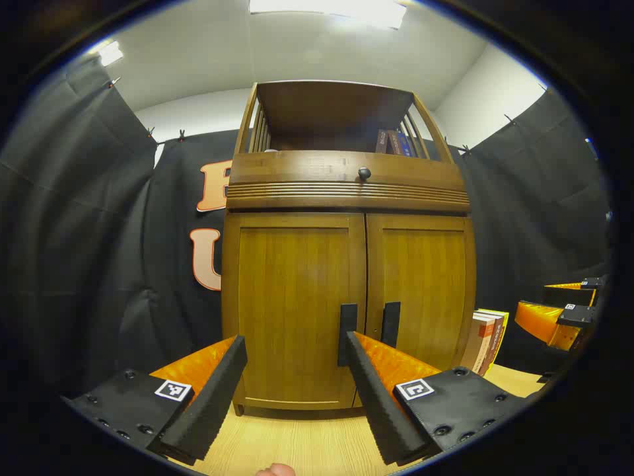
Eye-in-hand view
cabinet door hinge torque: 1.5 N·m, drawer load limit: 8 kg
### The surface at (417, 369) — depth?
About 8.7 cm.

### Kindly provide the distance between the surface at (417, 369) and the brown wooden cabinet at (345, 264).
About 32.0 cm.

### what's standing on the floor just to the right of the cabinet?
it's a few books standing upright.

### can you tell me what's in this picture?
a gripper with orange and black fingers is in front of a wooden piece of furniture with two doors and a drawer, with black cloth hung around it and some books nearby.

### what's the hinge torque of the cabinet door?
the cabinet door's hinge torque is 1.5 N·m.

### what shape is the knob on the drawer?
round

